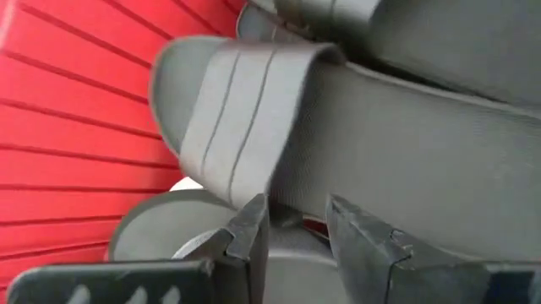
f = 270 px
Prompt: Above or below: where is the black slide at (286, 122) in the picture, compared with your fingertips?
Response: above

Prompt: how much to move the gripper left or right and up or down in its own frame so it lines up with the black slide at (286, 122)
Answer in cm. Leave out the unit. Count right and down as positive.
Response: -0.3, -2.2

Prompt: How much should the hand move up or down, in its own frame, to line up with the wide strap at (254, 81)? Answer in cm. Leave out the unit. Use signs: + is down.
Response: -4.1

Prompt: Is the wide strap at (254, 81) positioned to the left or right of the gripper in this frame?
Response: left

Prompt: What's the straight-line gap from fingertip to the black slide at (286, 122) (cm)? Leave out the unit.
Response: 5.1

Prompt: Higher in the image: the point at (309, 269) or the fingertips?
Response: the fingertips

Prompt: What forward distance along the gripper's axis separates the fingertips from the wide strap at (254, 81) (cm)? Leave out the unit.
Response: 6.5

